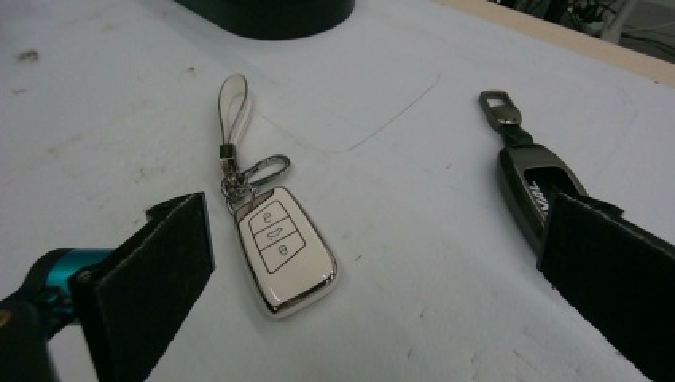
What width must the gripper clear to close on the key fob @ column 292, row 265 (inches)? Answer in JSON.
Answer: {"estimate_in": 1.5}
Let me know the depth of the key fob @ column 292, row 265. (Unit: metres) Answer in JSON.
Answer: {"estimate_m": 0.166}
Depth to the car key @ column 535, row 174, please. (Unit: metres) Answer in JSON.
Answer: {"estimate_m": 0.201}
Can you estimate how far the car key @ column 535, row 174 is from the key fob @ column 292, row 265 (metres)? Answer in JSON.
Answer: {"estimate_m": 0.148}
